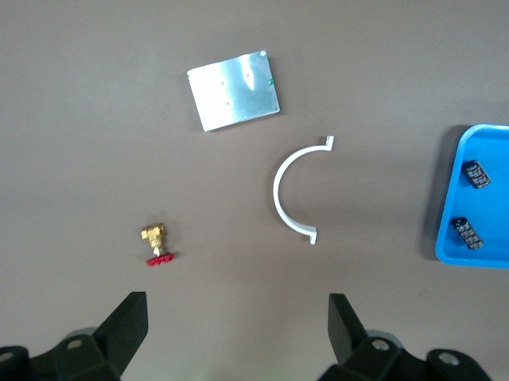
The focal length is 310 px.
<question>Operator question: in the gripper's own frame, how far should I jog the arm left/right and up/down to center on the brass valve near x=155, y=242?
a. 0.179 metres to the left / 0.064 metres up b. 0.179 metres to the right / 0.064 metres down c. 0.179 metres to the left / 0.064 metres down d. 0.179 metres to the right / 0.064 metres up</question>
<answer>c</answer>
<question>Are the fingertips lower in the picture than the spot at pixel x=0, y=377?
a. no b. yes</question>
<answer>a</answer>
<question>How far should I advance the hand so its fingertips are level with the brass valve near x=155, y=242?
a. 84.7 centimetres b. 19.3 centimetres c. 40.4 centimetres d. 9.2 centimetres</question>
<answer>c</answer>
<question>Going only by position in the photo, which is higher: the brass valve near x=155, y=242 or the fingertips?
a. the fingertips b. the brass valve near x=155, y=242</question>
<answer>b</answer>
